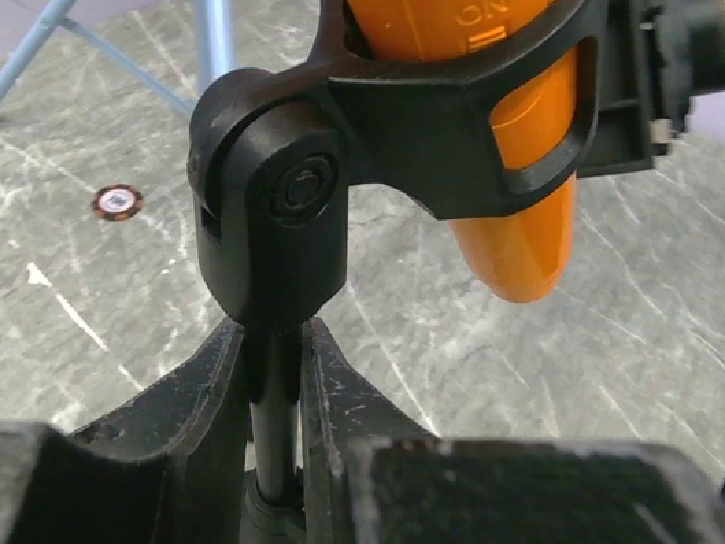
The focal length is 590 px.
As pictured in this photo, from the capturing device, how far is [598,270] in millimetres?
496

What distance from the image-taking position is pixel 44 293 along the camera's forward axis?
39.5 centimetres

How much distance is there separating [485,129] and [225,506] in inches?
2.90

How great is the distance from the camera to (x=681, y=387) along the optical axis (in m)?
0.43

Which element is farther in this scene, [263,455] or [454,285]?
[454,285]

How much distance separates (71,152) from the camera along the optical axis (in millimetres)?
490

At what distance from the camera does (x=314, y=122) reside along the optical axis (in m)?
0.09

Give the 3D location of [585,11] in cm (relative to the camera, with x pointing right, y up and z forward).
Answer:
(3.6, 4.3, 9.9)

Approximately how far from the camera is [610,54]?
22.0 cm

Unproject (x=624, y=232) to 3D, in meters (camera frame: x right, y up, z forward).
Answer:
(0.223, 0.035, 0.531)

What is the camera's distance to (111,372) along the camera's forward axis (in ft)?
1.21

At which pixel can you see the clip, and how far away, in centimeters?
[472,95], 9.6 centimeters

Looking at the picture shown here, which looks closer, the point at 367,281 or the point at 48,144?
the point at 367,281

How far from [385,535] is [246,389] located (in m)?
0.09

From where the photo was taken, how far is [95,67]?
57.2cm

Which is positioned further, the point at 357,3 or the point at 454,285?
the point at 454,285

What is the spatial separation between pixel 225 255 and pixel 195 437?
0.03m

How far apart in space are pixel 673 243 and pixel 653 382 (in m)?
0.16
